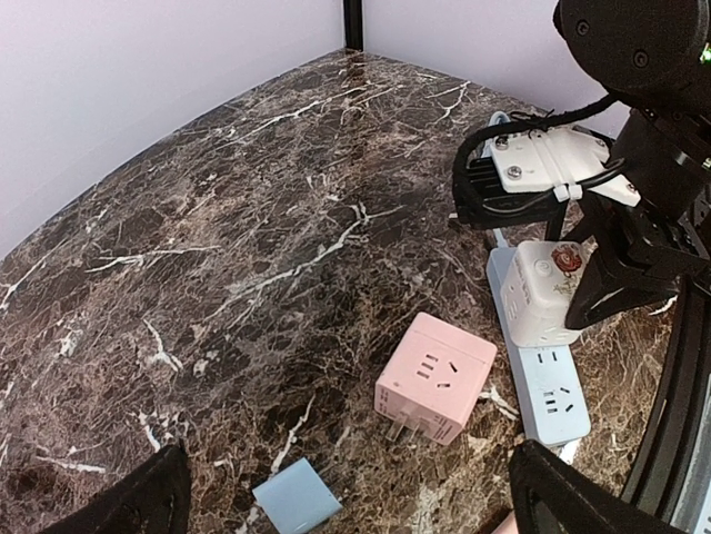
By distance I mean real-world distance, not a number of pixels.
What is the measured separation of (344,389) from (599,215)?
209mm

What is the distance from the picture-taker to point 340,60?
67.3cm

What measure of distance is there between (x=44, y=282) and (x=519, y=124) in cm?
49.9

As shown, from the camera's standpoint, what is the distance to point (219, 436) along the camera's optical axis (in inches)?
10.05

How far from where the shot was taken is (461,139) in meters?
0.47

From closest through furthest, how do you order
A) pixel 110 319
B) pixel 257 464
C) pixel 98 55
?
pixel 257 464 → pixel 110 319 → pixel 98 55

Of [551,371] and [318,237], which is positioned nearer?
[551,371]

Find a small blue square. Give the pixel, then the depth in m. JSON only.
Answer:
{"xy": [297, 501], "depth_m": 0.203}

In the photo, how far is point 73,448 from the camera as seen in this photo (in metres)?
0.24

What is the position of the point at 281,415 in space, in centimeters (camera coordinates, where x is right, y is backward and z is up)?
(-4.8, -26.6, -10.9)

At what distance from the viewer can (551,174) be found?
0.16 meters

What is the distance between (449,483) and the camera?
8.92 inches

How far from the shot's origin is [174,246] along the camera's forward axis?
380 millimetres

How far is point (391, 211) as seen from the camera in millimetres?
393

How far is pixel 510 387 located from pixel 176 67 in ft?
2.04

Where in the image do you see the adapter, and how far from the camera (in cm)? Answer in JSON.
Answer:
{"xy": [541, 293], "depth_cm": 21.9}

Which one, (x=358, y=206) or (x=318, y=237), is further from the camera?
(x=358, y=206)

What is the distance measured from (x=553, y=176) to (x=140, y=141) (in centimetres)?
58.7

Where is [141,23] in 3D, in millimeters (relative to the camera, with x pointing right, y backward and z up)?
(-301, -425, 359)
